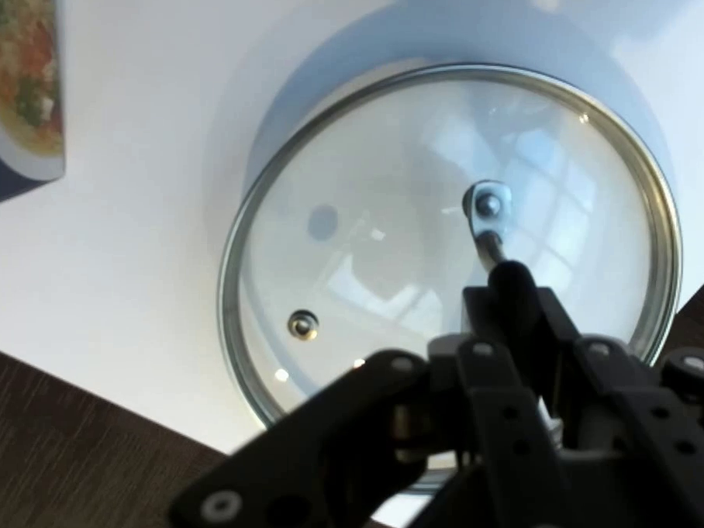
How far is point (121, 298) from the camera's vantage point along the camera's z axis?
0.709 ft

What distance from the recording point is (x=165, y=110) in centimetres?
19.3

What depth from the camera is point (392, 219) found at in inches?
8.14

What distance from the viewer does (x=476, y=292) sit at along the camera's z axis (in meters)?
0.158

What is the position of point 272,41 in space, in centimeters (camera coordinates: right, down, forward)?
(-2.5, -7.2, 18.6)

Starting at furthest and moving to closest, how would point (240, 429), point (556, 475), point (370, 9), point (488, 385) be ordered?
point (240, 429) > point (370, 9) > point (488, 385) > point (556, 475)

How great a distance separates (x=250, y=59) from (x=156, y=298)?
9.3cm

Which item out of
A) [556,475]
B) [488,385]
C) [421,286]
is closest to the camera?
[556,475]

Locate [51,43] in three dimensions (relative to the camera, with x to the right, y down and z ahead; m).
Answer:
(-0.088, -0.065, 0.177)

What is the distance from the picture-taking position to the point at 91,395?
936 millimetres

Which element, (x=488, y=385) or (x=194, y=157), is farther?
(x=194, y=157)

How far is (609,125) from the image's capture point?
189 mm

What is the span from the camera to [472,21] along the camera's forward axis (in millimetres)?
183

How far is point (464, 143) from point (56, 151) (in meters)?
0.132

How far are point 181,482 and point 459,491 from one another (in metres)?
1.012

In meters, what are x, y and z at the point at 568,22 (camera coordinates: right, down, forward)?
(0.072, -0.081, 0.184)

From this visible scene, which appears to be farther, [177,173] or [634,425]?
[177,173]

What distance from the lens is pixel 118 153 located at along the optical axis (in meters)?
0.198

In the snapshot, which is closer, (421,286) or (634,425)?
(634,425)

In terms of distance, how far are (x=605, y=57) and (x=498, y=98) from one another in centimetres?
4.0

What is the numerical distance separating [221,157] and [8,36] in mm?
65

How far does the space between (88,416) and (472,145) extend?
3.031 feet

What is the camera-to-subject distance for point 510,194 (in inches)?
7.66
